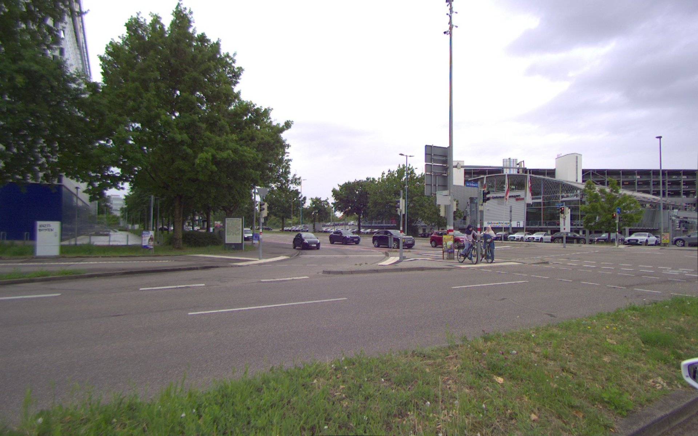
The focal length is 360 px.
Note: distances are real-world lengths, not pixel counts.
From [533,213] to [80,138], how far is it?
213 ft

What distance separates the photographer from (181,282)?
30.3ft

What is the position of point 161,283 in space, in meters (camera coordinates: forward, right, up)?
(8.96, -4.75, -1.53)

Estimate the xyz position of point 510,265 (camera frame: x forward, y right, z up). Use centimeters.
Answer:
(1407, 623, -170)

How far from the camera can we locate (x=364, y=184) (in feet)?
229

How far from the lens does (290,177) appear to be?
38349mm

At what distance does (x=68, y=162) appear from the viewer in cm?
2093

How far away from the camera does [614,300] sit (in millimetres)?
7208

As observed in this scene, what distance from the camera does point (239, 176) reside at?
2772 centimetres

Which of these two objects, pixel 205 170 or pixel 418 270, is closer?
pixel 418 270

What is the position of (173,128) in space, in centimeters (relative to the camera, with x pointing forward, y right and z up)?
(2020, -1003, 502)

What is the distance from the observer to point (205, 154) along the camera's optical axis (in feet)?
68.0

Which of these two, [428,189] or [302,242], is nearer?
[428,189]

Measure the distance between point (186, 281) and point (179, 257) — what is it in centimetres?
830

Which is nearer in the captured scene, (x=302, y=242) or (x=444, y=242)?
(x=444, y=242)

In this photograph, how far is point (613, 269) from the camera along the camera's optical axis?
13326mm

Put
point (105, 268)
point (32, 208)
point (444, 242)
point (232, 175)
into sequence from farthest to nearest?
point (32, 208) → point (232, 175) → point (444, 242) → point (105, 268)

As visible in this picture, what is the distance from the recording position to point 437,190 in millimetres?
20055

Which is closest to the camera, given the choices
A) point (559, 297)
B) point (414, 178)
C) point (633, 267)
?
point (559, 297)

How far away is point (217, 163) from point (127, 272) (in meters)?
12.1

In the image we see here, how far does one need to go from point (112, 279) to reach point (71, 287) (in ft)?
4.14

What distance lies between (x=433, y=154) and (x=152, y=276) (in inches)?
629

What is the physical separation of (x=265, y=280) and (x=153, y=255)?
1021cm
